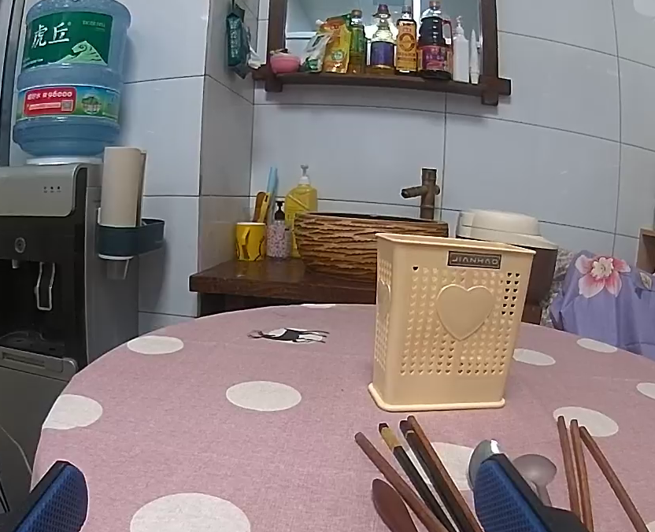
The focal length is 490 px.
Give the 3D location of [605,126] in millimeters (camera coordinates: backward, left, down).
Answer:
(-1321, -890, -467)

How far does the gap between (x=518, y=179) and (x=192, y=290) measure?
1.001m

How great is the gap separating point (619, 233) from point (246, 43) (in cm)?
124.8

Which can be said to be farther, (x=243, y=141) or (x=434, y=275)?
(x=243, y=141)

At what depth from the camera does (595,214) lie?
1.364 m

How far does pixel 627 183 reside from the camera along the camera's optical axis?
1.334m

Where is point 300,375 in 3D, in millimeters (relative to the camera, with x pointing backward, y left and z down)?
(-494, 28, 114)

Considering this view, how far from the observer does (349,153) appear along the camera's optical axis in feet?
4.729

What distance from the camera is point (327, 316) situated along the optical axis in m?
0.749

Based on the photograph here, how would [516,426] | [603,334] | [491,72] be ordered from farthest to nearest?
[491,72] → [603,334] → [516,426]

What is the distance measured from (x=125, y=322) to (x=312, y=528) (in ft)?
3.217

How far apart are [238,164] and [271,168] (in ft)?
0.347

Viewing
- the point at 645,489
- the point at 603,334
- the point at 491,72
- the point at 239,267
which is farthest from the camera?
the point at 491,72

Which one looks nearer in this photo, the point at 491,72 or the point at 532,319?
the point at 532,319

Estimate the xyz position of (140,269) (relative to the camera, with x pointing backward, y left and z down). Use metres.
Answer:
(-1.152, 0.467, 0.002)

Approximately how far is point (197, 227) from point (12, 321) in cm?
49.7

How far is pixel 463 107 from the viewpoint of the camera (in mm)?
1379

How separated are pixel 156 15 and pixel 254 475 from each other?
1.154m

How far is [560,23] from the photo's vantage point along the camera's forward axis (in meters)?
1.291

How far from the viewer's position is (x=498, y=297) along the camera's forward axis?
418 millimetres

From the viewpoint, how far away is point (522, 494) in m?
0.086

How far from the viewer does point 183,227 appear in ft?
3.675

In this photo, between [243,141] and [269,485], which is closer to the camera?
[269,485]
